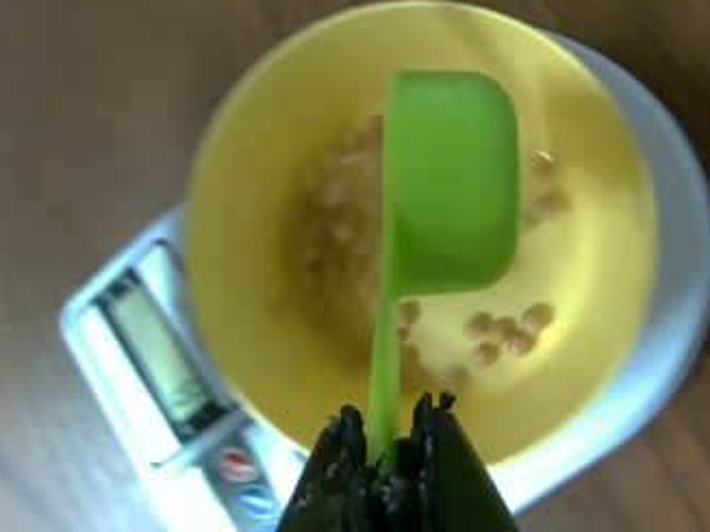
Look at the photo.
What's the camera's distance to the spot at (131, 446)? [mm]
271 millimeters.
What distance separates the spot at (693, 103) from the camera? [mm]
233 millimeters.
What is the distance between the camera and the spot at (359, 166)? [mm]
219 millimeters.
